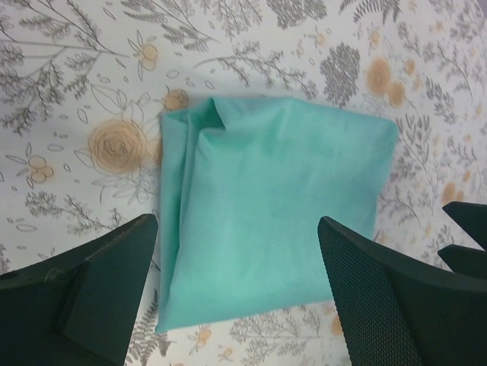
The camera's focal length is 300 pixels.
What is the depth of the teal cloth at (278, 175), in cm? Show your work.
True span ≈ 18.7 cm
Edges: (275, 309), (280, 98)
Span in pixels = √((280 - 275)² + (309 - 98)²) = 211 px
Depth = focal length × true span / span in pixels = 300 × 18.7 / 211 = 26.6 cm
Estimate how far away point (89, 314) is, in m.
0.085
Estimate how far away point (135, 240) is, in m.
0.121
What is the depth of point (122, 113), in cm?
21.3
